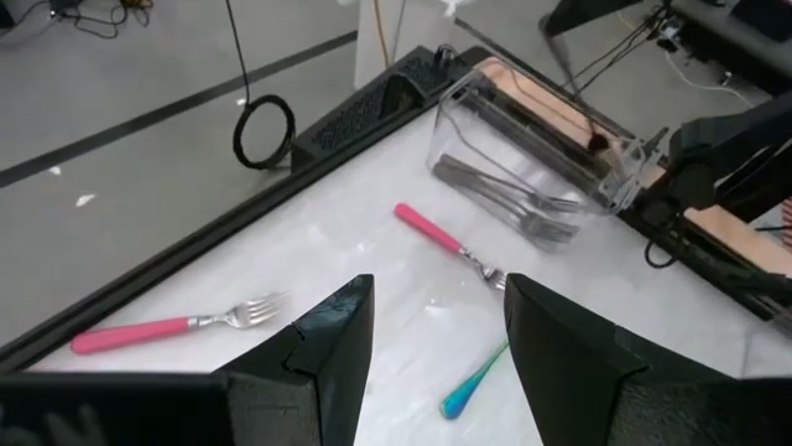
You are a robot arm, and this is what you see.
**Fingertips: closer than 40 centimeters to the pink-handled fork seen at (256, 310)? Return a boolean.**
True

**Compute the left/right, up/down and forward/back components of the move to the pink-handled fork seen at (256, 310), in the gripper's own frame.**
Left by 15.6 centimeters / down by 16.3 centimeters / forward by 25.7 centimeters

